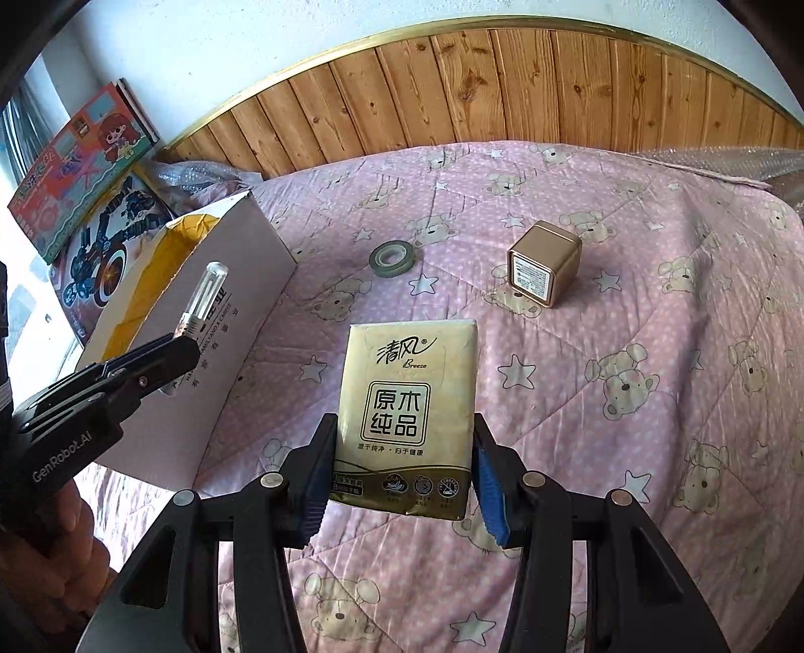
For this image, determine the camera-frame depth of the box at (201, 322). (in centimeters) 14.4 centimeters
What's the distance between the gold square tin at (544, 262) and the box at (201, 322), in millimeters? 234 millimeters
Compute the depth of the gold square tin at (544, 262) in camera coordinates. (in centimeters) 21.3 centimeters
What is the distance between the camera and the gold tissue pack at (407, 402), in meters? 0.106 meters
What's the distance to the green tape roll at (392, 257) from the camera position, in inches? 12.7 inches
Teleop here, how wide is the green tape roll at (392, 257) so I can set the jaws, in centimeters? 4.8 centimeters
